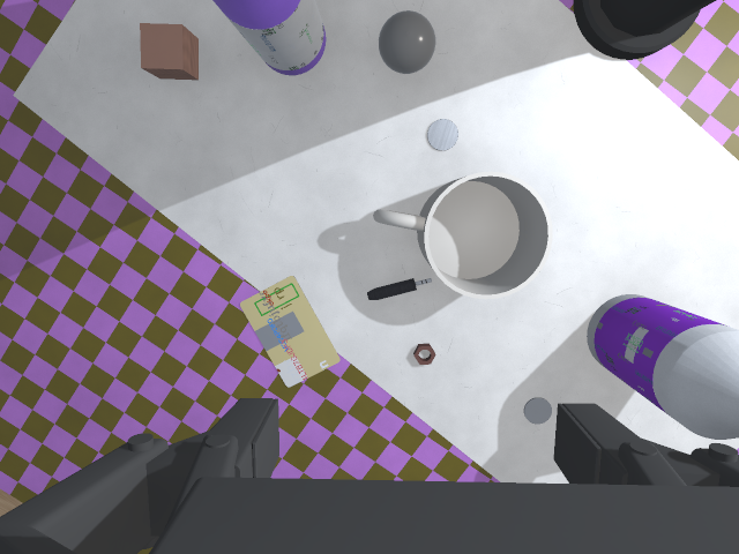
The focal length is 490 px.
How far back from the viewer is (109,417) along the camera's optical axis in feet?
1.457

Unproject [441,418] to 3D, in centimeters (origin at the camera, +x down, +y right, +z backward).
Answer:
(12.4, 6.4, -43.4)

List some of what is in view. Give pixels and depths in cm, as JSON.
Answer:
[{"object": "bottle", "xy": [672, 361], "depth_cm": 30.0}, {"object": "nut", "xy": [427, 359], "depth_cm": 42.1}, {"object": "mug", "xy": [482, 233], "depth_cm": 40.5}, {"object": "plug", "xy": [395, 289], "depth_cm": 40.8}, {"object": "coin", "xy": [442, 134], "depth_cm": 39.7}, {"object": "ball", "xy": [407, 42], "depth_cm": 35.0}]

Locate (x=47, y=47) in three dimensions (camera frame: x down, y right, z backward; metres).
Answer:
(-0.185, -0.260, -0.398)

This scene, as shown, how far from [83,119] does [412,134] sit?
10.65 inches

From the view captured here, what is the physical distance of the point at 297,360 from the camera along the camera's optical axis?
43.0 centimetres

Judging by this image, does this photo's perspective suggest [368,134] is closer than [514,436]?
Yes

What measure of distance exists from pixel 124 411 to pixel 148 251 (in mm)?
148

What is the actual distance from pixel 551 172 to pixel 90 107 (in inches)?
14.96

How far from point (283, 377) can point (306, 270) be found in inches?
3.83

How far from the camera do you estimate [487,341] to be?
0.423 m

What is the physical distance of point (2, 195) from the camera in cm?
41.8

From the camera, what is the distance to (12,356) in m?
0.438

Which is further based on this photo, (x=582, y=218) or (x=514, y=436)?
(x=514, y=436)

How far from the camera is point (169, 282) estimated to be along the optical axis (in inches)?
16.70

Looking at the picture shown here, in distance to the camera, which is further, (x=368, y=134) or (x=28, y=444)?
(x=28, y=444)

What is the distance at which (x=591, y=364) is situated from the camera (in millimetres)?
423

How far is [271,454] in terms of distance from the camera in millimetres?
116
